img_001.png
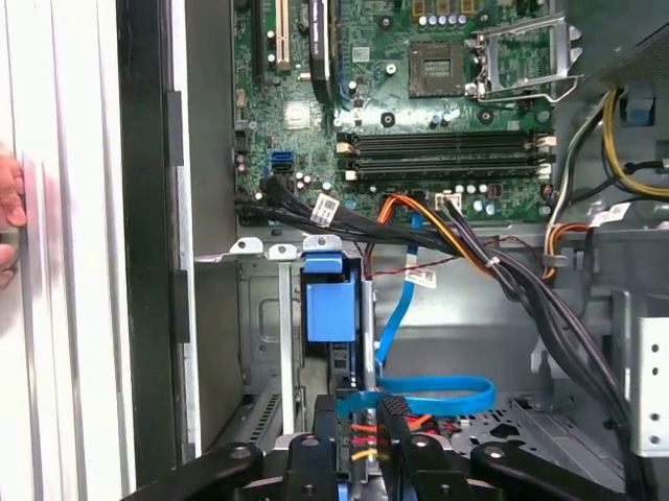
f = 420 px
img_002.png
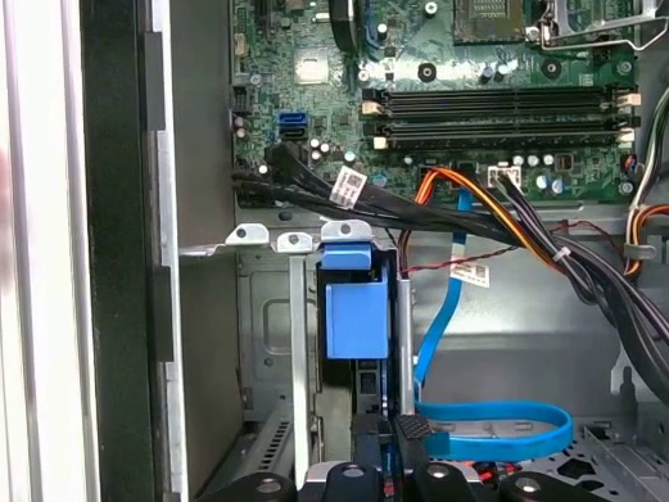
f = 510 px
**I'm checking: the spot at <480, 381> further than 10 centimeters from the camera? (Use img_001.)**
yes

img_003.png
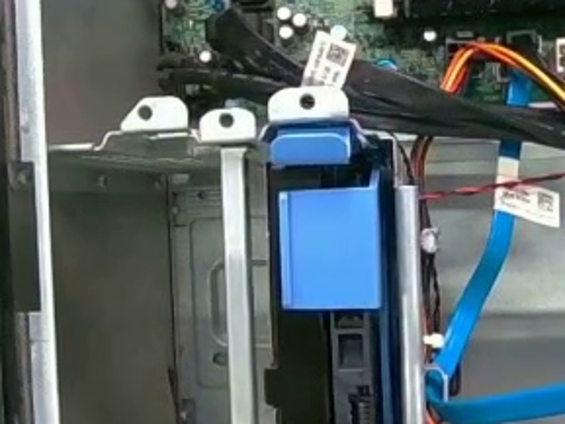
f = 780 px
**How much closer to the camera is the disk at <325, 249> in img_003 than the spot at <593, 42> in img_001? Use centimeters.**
10.3 centimeters

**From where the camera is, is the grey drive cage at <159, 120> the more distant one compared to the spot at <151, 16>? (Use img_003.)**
no

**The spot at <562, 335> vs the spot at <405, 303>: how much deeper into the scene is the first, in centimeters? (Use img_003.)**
13.7 centimeters

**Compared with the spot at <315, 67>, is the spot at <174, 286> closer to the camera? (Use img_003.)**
no

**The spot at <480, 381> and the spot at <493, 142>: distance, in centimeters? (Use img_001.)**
18.6 centimeters

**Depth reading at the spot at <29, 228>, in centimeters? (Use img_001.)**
35.8 centimeters

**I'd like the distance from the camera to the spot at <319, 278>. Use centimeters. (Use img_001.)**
18.7 centimeters

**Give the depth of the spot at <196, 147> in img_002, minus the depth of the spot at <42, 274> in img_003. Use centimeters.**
7.8 centimeters

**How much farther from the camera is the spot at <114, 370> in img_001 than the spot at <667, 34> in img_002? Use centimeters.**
7.8 centimeters

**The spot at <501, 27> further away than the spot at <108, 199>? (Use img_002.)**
yes

